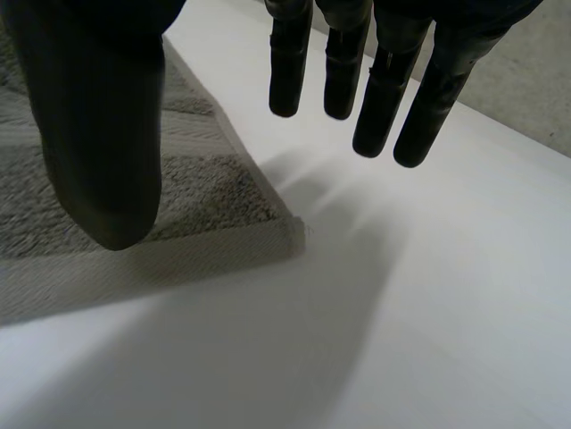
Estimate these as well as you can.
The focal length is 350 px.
Q: Does the spot at (533, 72) appear closer to the camera than the spot at (166, 276) in this picture?
A: No
Q: Which lies at a shorter distance from the camera: the spot at (245, 266) or the spot at (521, 153)?
A: The spot at (245, 266)
Q: How far does the spot at (570, 131) lie from the point of view of this shot in m?
A: 0.520 meters
Q: How far from the camera would you say the spot at (211, 166) is in m?
A: 0.177 meters
Q: Find the depth of the spot at (129, 365). I need it in m.
A: 0.101 meters
Q: how far is the spot at (521, 153) from the spot at (245, 266) in real life
I need it in m.
A: 0.447 meters
